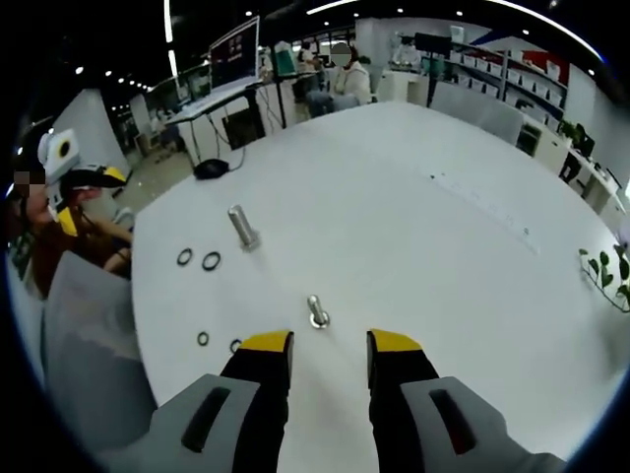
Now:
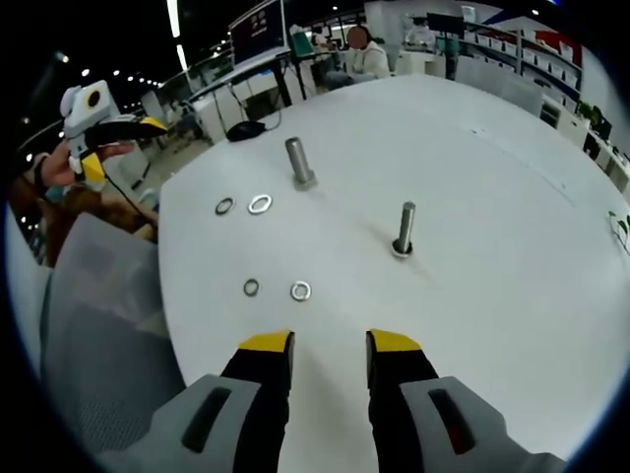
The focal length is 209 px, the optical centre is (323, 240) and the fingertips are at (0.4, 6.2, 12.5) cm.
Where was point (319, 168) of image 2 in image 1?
[266, 225]
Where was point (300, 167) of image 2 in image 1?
[243, 230]
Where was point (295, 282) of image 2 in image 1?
[235, 338]
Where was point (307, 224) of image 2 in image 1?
[247, 287]
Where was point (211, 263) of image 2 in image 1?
[173, 311]
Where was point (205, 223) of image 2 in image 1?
[168, 271]
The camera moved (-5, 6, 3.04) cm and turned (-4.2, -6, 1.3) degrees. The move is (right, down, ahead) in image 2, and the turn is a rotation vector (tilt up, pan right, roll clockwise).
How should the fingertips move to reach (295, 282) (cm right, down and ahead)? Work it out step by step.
In image 1: (235, 338)
Lens distortion: too large to triangulate
Depth by eye ~ 18.9 cm
Right of the camera = (x - centre x) * depth / focal length = (295 - 323) * 18.9 / 209 = -2.5 cm
Down from the camera = (y - centre y) * depth / focal length = (282 - 240) * 18.9 / 209 = 3.8 cm
From the fingertips = (right, down, depth) - fingertips = (-2.5, 3.8, 18.9) - (0.4, 6.2, 12.5) = (-2.9, -2.4, 6.4) cm
If I closed now, would that point be between the fingertips? no
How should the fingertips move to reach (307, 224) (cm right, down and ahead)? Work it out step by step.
In image 1: (247, 287)
Lens distortion: too large to triangulate
Depth by eye ~ 22.8 cm
Right of the camera = (x - centre x) * depth / focal length = (307 - 323) * 22.8 / 209 = -1.7 cm
Down from the camera = (y - centre y) * depth / focal length = (224 - 240) * 22.8 / 209 = -1.7 cm
From the fingertips = (right, down, depth) - fingertips = (-1.7, -1.7, 22.8) - (0.4, 6.2, 12.5) = (-2.1, -7.9, 10.3) cm
If I closed now, would that point be between the fingertips? no
